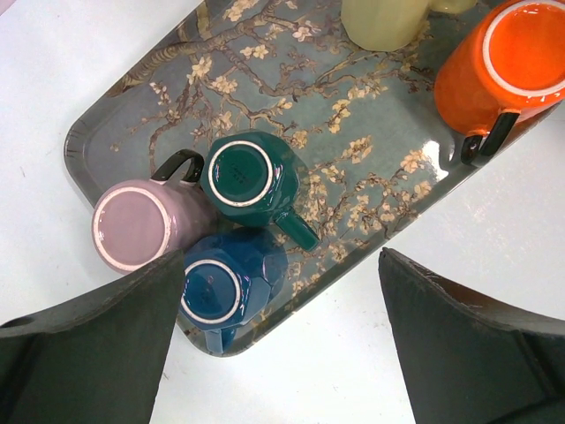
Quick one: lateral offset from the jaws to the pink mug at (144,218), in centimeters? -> Left: 11.5 centimeters.
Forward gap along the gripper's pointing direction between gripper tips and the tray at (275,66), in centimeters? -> 26.3 centimeters.
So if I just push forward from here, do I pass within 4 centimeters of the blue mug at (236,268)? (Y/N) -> N.
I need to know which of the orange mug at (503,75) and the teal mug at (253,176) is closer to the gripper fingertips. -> The teal mug.
